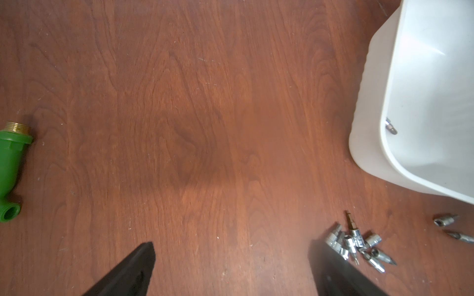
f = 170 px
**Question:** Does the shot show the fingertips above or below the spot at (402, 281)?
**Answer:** Above.

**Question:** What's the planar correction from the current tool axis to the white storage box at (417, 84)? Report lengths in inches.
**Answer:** Right: 11.4 inches, then up: 2.3 inches.

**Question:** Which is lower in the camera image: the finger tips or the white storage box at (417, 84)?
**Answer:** The finger tips.

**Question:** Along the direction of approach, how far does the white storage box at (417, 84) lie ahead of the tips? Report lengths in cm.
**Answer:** Around 21.6 centimeters.

